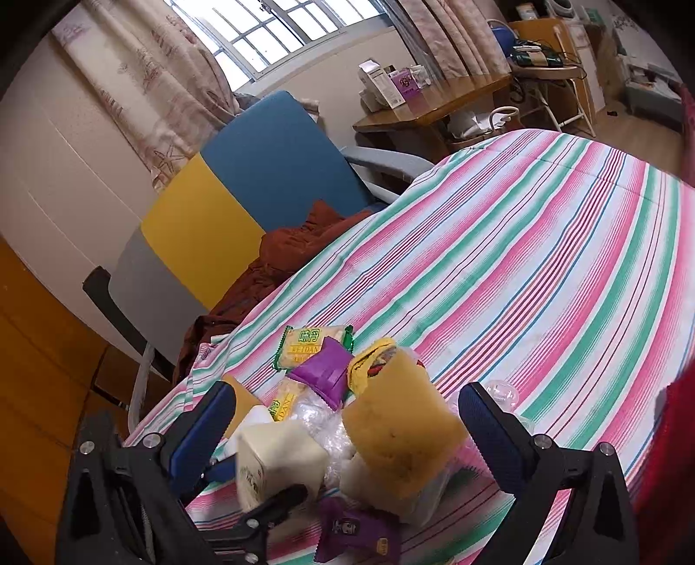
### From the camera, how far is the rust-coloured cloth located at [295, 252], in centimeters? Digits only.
45.4

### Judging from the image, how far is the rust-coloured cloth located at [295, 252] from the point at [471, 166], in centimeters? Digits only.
34.0

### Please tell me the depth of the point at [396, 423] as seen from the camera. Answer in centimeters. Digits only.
13.6

